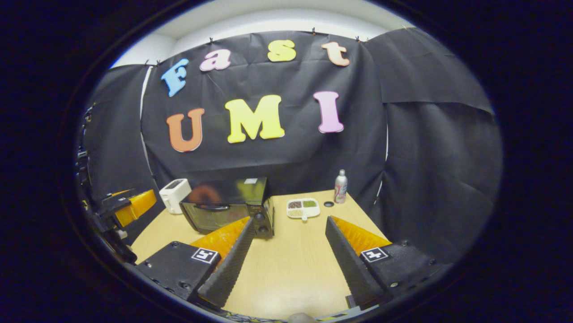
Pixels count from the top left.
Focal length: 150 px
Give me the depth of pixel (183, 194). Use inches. 26.3 in
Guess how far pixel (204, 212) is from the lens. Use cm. 43.7 cm
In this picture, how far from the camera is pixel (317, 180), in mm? 916 mm
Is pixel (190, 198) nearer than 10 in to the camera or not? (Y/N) N
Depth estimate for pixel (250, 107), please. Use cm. 81.7 cm
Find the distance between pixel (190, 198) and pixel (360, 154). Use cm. 101.2 cm
